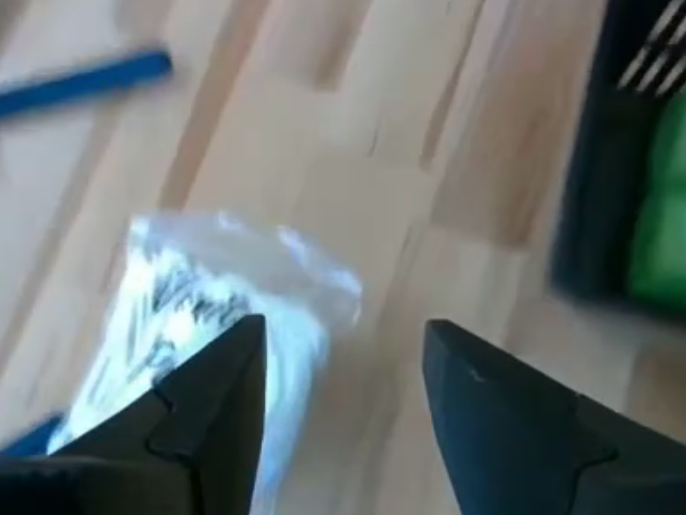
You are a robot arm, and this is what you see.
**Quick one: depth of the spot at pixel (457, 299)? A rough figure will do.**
0.22 m

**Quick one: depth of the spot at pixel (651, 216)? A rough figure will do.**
0.20 m

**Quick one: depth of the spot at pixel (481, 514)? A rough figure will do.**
0.08 m

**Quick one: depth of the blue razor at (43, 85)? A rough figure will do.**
0.24 m

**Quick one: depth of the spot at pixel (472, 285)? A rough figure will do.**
0.22 m

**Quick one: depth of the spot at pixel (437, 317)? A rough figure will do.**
0.22 m

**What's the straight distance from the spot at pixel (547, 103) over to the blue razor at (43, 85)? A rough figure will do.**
0.21 m

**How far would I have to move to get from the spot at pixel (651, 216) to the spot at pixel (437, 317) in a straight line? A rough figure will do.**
0.08 m

